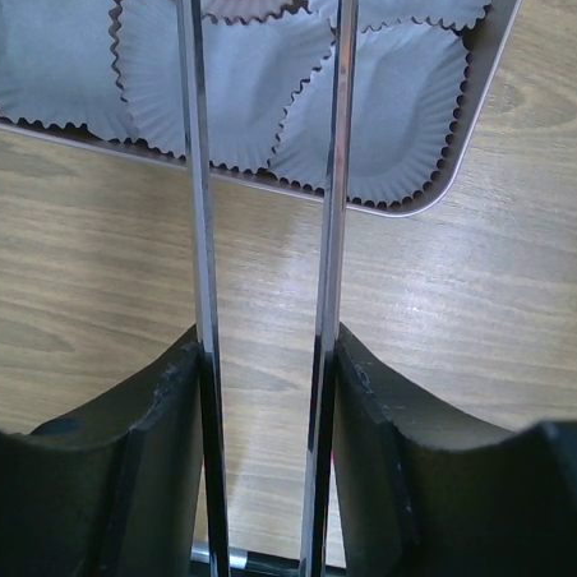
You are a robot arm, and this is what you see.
Relative to the gripper, the tray at x=487, y=40 is on the right.
The approach depth from the fingertips to the tray at x=487, y=40 is about 9.1cm.
